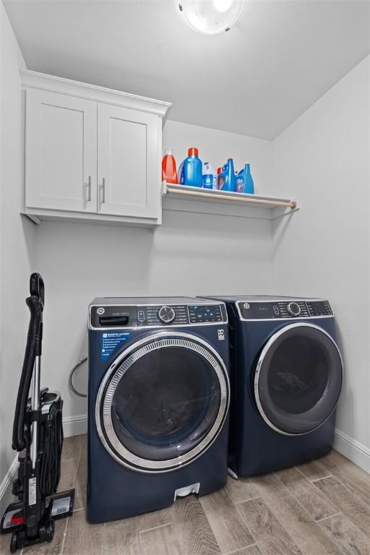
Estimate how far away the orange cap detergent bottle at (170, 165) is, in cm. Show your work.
Opposite edges: (169, 150), (170, 183)
Actual size ≈ 25.3 cm
Size in the image = sqrt((170 - 169)^2 + (183 - 150)^2) = 33 px
Focal length ≈ 270 px
Depth = focal length * actual size / size in the image = 270 * 25.3 / 33 = 207.0 cm
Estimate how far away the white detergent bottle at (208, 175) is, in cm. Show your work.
Opposite edges: (208, 162), (208, 189)
Actual size ≈ 20.9 cm
Size in the image = 189 - 162 = 27 px
Depth = focal length * actual size / size in the image = 270 * 20.9 / 27 = 209.0 cm
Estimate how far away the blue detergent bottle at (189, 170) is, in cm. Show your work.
Opposite edges: (191, 147), (190, 186)
Actual size ≈ 29.5 cm
Size in the image = sqrt((191 - 190)^2 + (186 - 147)^2) = 39 px
Depth = focal length * actual size / size in the image = 270 * 29.5 / 39 = 204.2 cm
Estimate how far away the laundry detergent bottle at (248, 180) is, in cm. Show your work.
Opposite edges: (247, 163), (248, 193)
Actual size ≈ 25.1 cm
Size in the image = sqrt((248 - 247)^2 + (193 - 163)^2) = 30 px
Depth = focal length * actual size / size in the image = 270 * 25.1 / 30 = 225.9 cm
